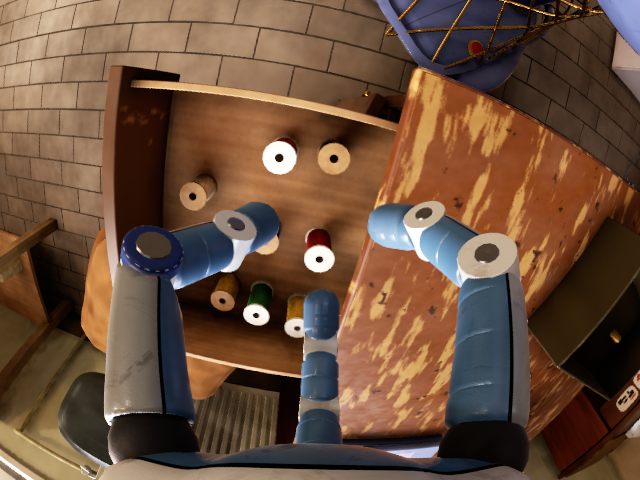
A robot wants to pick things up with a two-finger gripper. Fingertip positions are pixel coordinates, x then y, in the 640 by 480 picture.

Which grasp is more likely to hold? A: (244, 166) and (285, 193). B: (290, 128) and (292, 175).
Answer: B

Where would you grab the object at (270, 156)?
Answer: [[261, 139], [303, 166]]

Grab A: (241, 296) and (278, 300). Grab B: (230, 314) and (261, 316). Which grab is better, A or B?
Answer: A

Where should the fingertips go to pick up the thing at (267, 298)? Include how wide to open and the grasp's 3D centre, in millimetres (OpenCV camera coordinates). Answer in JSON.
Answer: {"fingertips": [[240, 295], [279, 305]], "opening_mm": 52, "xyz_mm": [-78, 78, 381]}

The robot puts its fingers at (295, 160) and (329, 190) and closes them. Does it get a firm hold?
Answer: No

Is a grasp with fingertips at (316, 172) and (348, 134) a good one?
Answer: No

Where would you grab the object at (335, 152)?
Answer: [[314, 139], [348, 169]]

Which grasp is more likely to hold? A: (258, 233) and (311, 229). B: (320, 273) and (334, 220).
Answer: B

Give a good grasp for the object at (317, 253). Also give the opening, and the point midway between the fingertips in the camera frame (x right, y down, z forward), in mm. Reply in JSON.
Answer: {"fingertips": [[295, 247], [340, 245]], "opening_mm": 53, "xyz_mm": [-2, 7, 349]}

